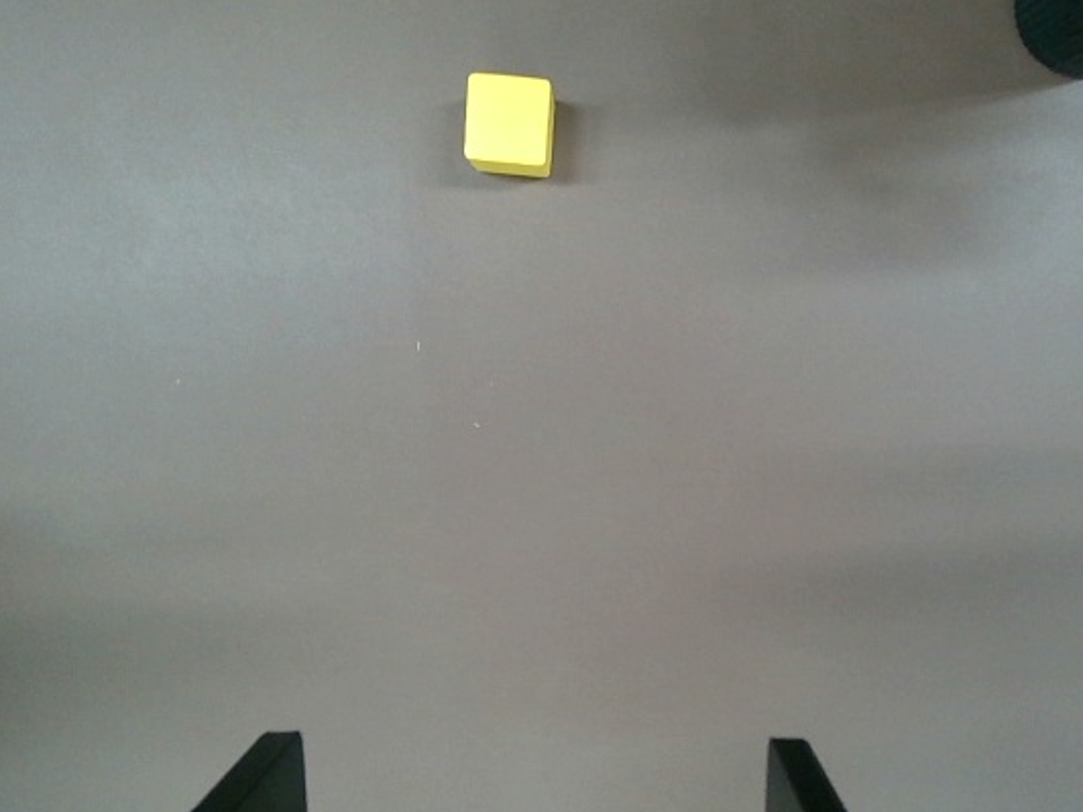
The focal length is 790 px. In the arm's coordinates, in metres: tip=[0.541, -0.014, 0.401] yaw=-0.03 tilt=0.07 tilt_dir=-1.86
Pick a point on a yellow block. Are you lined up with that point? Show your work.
Yellow block: at (511, 106)
Spot straight below the gripper: (584, 454)
Offset right in the image ≈ -0.039 m
Offset up in the image ≈ 0.218 m
Image right, in the arm's axes = (cos(yaw), sin(yaw)) = (cos(-0.03), sin(-0.03)) = (1.000, -0.030)
Image up, in the arm's axes = (-sin(yaw), cos(yaw)) = (0.030, 1.000)
Move = offset right × image right + offset up × image up = -0.039 × (1.000, -0.030) + 0.218 × (0.030, 1.000) = (-0.032, 0.219) m
New position = tip + move = (0.541, -0.014) + (-0.032, 0.219) = (0.509, 0.205) m
Length of the move = √((-0.032)² + 0.219²) = 0.221 m
Lined up (within 0.02 m)? 0.221 ≥ 0.02, so no
